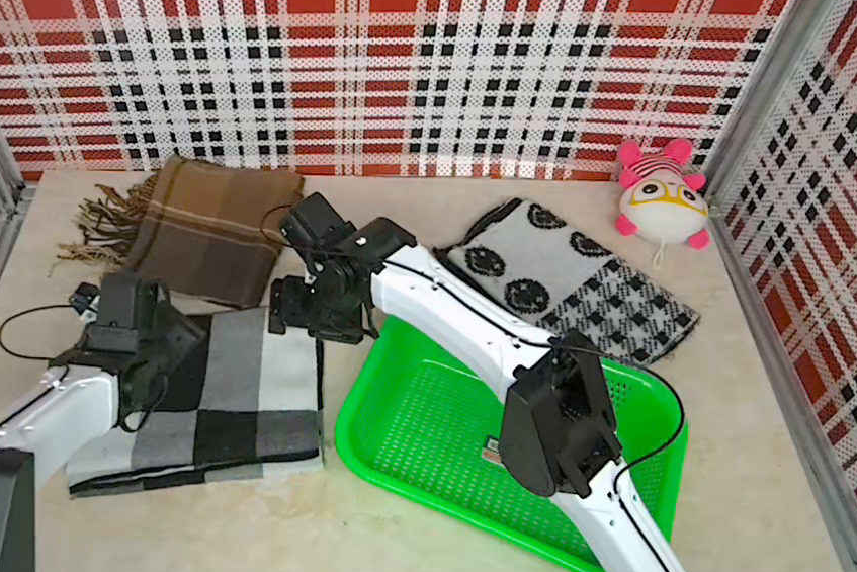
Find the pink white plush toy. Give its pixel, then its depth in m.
(664, 200), 1.109 m
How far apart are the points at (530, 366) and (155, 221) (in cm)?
70.2
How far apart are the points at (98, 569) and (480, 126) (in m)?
0.857
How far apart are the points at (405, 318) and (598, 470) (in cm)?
21.7
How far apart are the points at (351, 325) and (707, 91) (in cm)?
69.5
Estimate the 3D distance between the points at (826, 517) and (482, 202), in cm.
62.7
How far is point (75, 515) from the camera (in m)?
0.879
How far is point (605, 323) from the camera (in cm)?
101.2
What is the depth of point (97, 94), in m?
1.154
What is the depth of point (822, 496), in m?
0.921
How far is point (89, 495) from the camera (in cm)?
89.7
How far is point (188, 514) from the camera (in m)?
0.891
